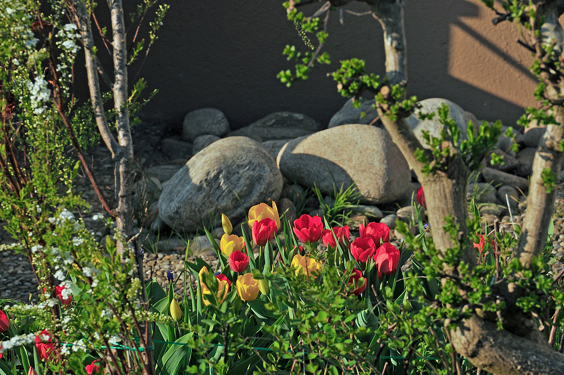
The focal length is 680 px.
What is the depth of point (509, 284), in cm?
93.0
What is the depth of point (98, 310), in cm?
89.6
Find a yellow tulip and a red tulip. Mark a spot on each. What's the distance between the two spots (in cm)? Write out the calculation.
Yellow tulip: pixel (220, 287), depth ~ 112.3 cm
Red tulip: pixel (386, 259), depth ~ 118.8 cm
Offset in the image plane ~ 28.8 cm
Depth offset = 118.8 - 112.3 = 6.5 cm
Distance = sqrt(offset in the image plane**2 + depth offset**2) = sqrt(28.8**2 + 6.5**2) = 29.5 cm
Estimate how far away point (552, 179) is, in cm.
86.2
